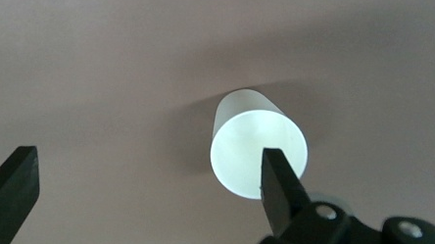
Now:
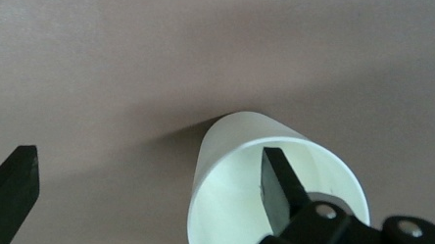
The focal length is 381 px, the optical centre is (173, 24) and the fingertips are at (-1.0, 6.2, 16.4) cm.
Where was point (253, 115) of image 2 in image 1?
[250, 92]
